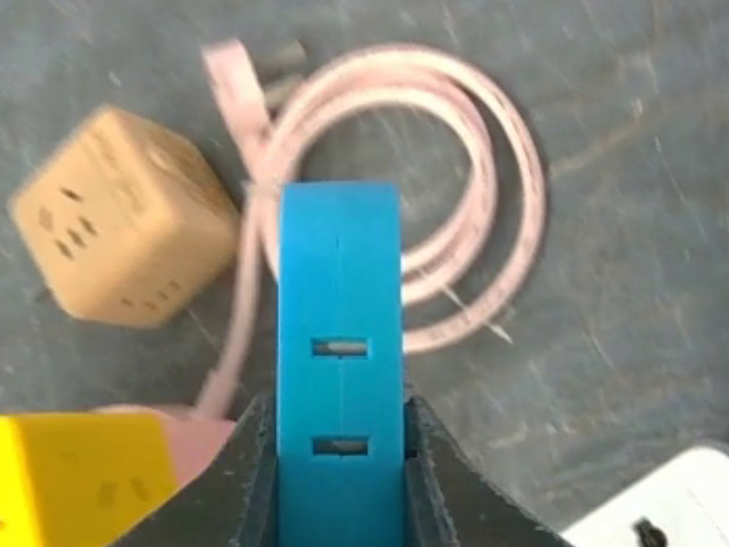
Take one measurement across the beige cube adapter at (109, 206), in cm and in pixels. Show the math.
Real span ≈ 7.1 cm
Edges: (58, 152), (193, 297)
Span in pixels = sqrt((193 - 58)^2 + (297 - 152)^2) = 198 px
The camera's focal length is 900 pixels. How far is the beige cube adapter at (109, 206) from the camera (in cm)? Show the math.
Depth = focal length * real span / span in pixels = 900 * 7.1 / 198 = 32.3 cm
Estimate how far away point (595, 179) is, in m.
0.297
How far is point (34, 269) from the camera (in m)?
0.395
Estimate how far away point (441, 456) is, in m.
0.115
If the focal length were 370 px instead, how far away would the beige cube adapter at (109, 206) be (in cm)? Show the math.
Depth = focal length * real span / span in pixels = 370 * 7.1 / 198 = 13.3 cm
